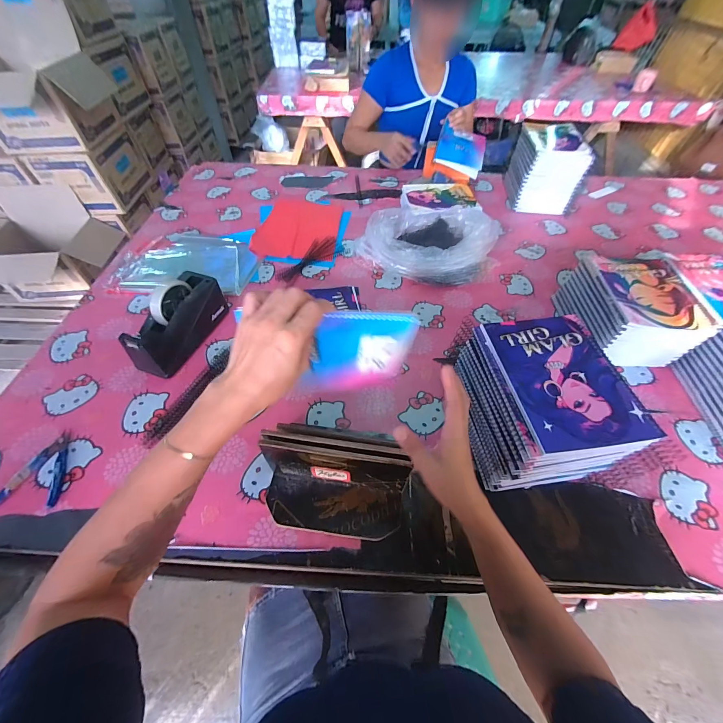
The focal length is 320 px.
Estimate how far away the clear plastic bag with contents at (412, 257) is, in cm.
79.0
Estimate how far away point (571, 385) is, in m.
0.41
